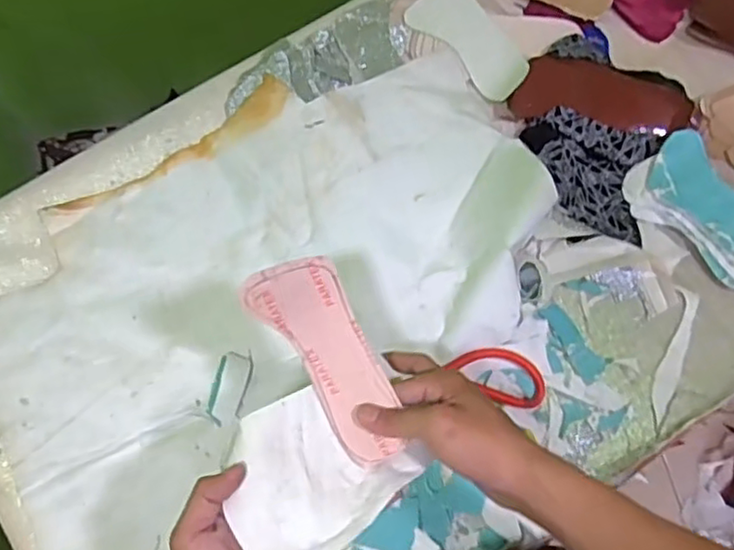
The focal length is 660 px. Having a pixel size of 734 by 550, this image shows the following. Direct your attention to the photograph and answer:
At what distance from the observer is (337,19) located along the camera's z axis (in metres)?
0.764

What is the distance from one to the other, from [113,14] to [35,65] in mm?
214

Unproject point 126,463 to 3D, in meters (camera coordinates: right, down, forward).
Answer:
(-0.229, 0.180, 0.632)

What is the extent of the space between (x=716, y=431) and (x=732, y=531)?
19.9cm

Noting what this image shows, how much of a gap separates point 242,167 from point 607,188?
0.393m

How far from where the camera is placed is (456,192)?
2.297 feet

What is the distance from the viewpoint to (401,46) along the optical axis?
2.470 feet

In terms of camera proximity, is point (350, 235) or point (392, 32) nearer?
point (350, 235)

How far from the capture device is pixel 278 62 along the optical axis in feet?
2.381

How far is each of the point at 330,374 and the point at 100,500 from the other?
29.9 cm

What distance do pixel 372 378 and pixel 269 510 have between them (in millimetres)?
114

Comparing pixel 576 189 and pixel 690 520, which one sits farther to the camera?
pixel 690 520

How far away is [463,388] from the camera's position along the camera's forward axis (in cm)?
47.2

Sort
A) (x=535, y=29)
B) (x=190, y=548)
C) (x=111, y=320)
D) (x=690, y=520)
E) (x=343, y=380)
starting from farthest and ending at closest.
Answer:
(x=690, y=520) → (x=535, y=29) → (x=111, y=320) → (x=343, y=380) → (x=190, y=548)

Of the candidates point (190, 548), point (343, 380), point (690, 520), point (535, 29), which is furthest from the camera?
point (690, 520)

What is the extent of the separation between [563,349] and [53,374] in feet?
1.670

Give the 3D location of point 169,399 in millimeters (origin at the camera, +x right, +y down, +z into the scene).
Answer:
(-195, 123, 654)

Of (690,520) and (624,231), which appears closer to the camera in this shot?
(624,231)

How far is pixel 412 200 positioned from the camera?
0.699 metres

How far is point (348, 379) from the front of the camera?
47.6 centimetres

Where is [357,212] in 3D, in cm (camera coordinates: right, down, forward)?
(-0.9, -6.5, 68.9)

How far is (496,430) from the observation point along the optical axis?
0.441 meters

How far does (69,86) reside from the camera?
157.9 centimetres
